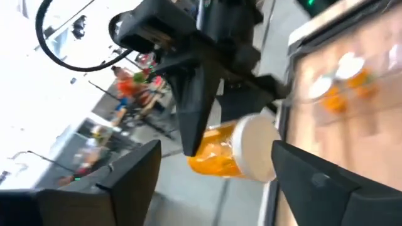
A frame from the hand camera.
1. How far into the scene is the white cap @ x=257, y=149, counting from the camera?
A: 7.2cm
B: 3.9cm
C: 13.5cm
C
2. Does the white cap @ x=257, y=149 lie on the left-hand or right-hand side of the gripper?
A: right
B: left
A
